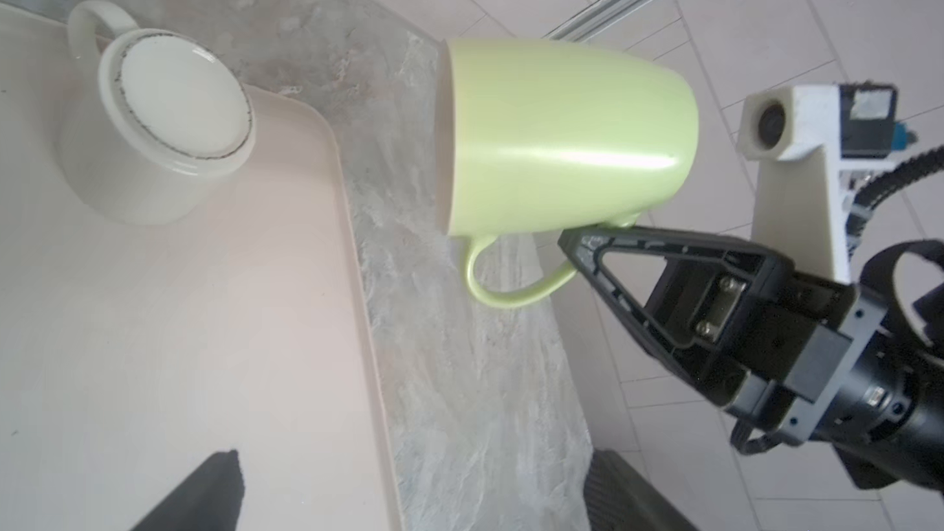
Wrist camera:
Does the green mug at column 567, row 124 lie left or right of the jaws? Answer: right
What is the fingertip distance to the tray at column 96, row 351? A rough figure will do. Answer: approx. 0.23 meters
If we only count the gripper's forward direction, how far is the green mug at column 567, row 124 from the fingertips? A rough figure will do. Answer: approx. 0.11 meters
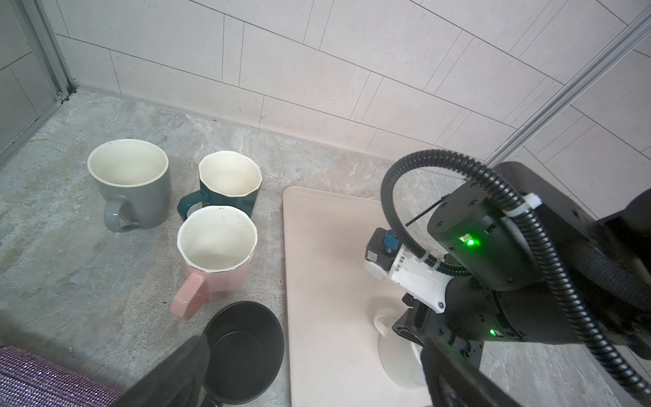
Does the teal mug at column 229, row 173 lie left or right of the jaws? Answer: left
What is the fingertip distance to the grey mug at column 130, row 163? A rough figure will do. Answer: approx. 0.35 meters
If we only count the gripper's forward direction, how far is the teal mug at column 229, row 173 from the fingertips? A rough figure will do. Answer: approx. 0.28 meters
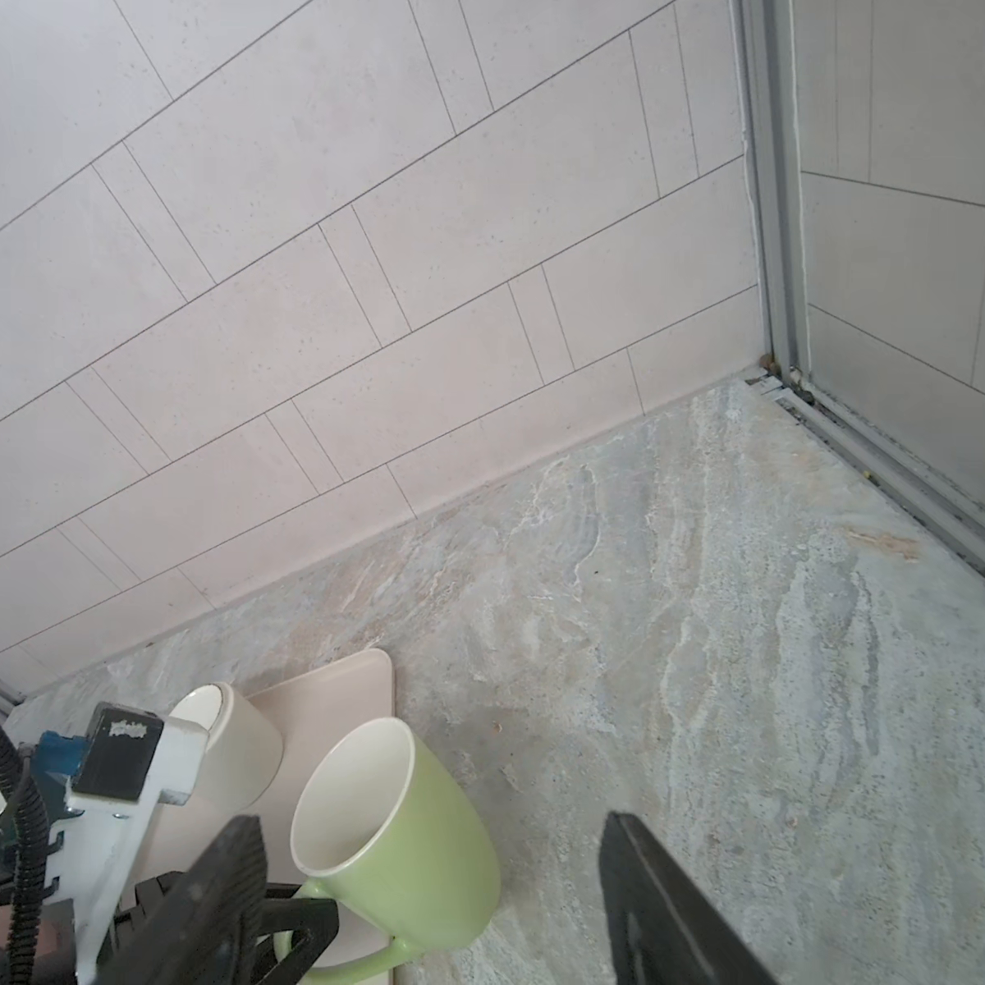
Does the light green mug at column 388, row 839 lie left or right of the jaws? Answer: left
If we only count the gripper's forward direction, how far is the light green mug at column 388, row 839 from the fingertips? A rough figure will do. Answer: approx. 0.11 meters
